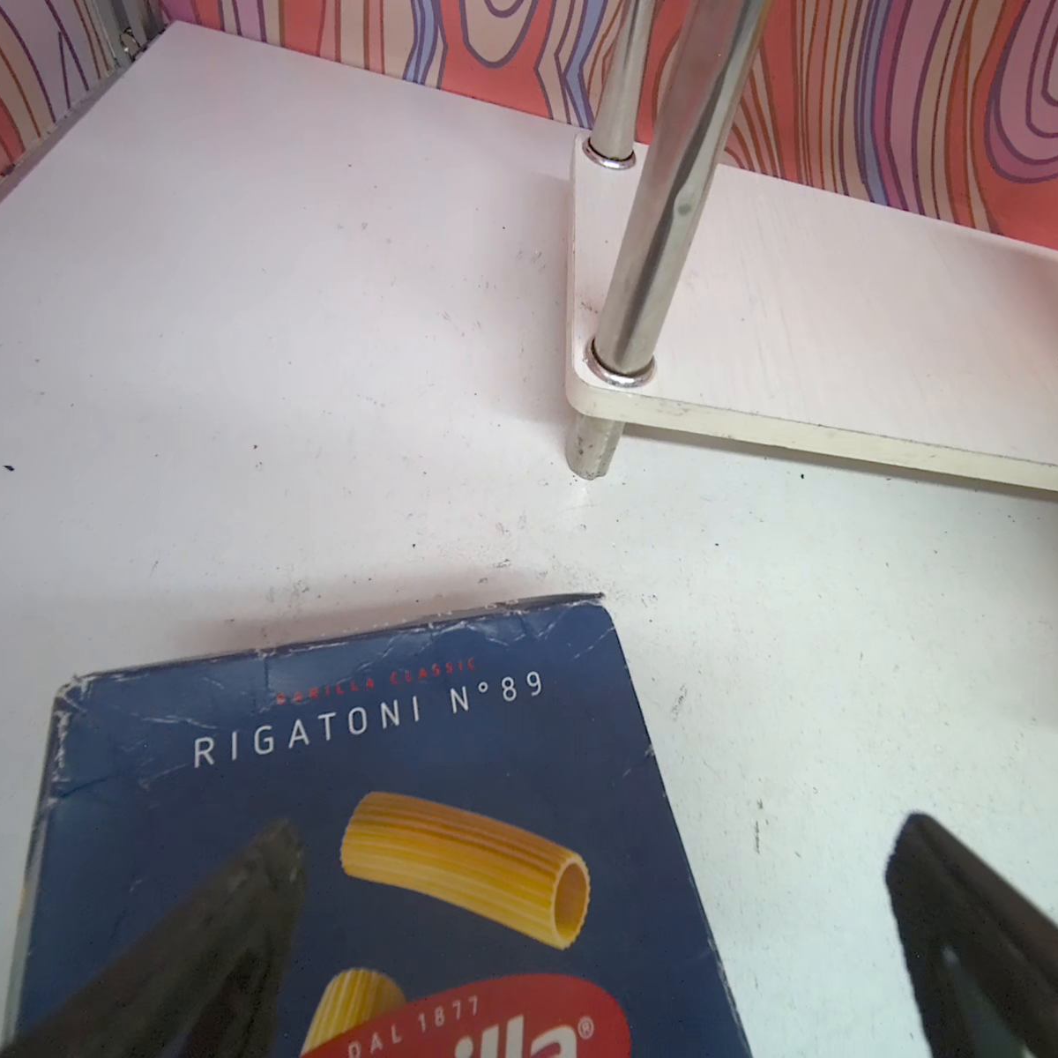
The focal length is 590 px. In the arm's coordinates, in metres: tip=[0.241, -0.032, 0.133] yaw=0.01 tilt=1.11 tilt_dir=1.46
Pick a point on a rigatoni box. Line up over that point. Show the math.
Rigatoni box: pixel (502, 927)
Spot straight below the gripper: (525, 901)
Gap right in the picture ≈ -0.006 m
Gap up in the picture ≈ -0.005 m
Picture right, in the arm's axes = (cos(yaw), sin(yaw)) = (cos(0.01), sin(0.01)) = (1.000, 0.010)
Picture up, in the arm's axes = (-sin(yaw), cos(yaw)) = (-0.010, 1.000)
Move = gap right × picture right + gap up × picture up = -0.006 × (1.000, 0.010) + (-0.005) × (-0.010, 1.000) = (-0.006, -0.005) m
New position = tip + move = (0.241, -0.032) + (-0.006, -0.005) = (0.235, -0.037) m
Length of the move = √((-0.006)² + (-0.005)²) = 0.008 m
Lined up already (within 0.02 m)? 0.008 < 0.02, so yes
